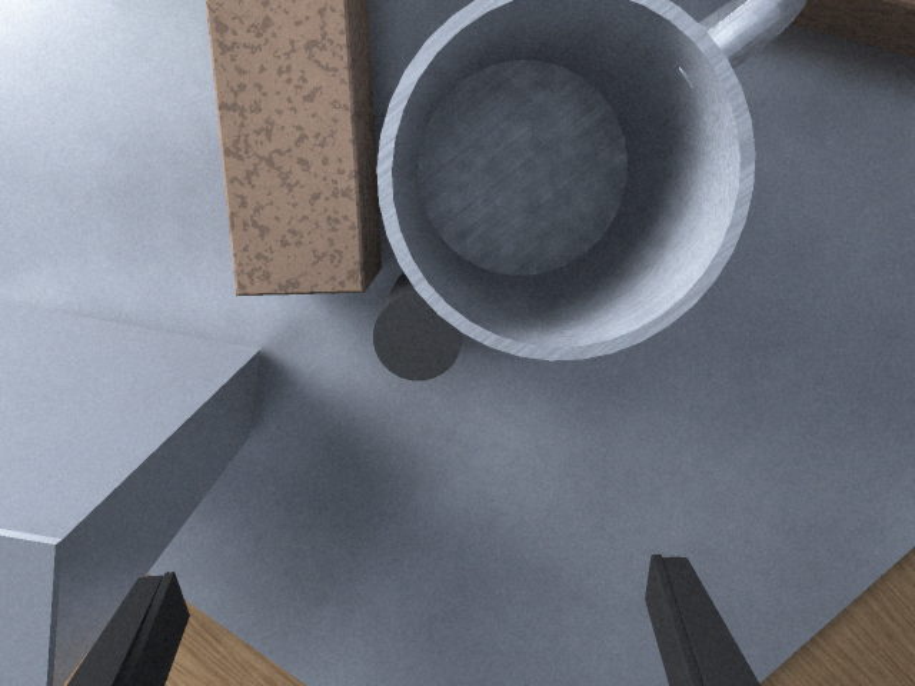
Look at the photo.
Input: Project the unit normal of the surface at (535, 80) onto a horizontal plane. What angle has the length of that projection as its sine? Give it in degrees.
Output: 0
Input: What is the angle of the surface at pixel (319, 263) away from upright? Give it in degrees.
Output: 90
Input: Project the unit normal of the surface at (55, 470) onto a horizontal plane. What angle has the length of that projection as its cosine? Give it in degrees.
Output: 0
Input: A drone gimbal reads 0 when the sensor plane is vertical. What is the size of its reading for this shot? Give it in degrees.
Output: 76
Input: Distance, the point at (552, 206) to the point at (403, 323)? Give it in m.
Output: 0.078
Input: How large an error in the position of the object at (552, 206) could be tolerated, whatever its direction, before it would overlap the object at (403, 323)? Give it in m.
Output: 0.005
